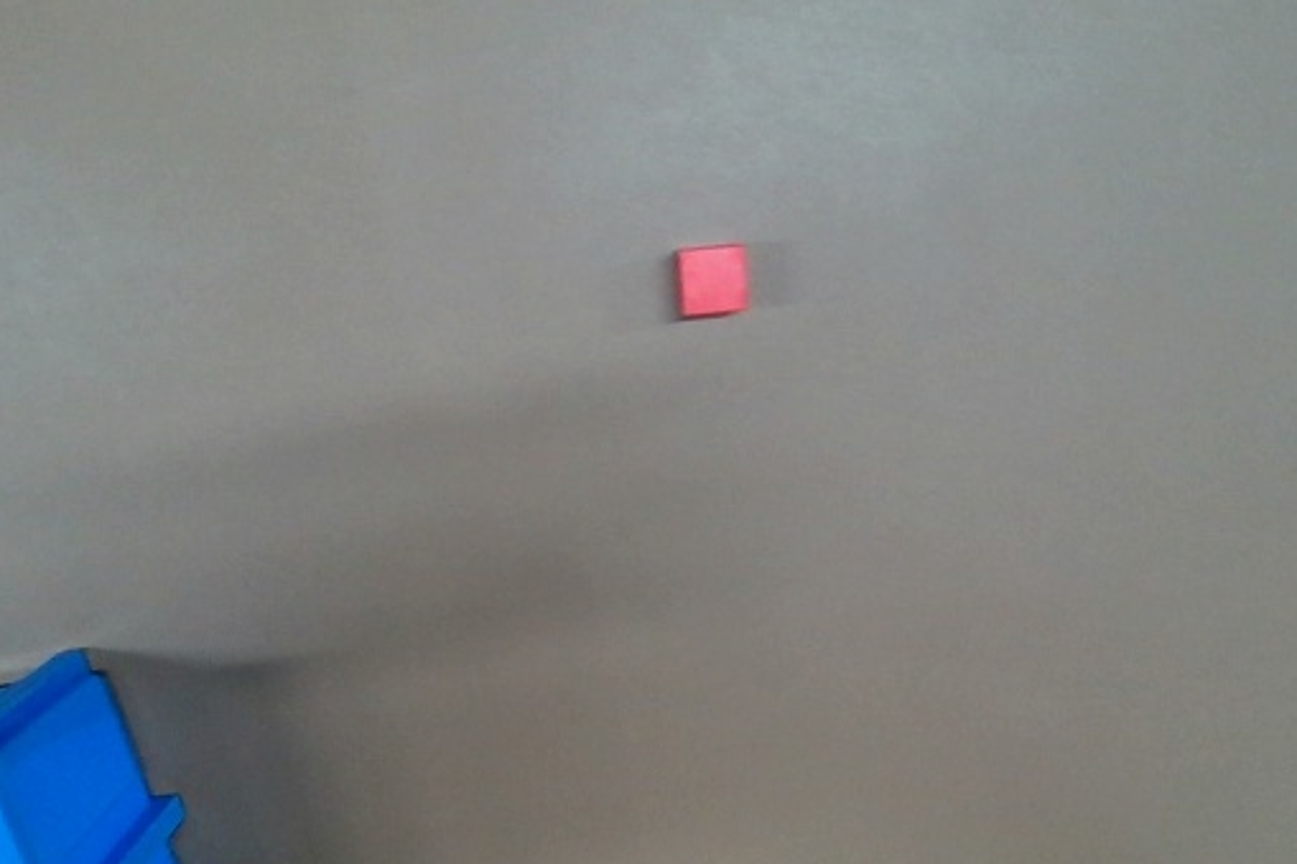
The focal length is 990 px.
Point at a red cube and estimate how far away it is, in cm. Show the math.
Location: (714, 281)
Edge pixels: (709, 244), (714, 316)
Span in pixels = sqrt((714 - 709)^2 + (316 - 244)^2) = 72 px
Actual span: about 3.8 cm
Distance = focal length * actual span / span in pixels = 990 * 3.8 / 72 = 52.2 cm
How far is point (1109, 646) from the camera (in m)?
0.63
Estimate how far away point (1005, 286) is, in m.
0.56
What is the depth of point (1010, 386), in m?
0.57
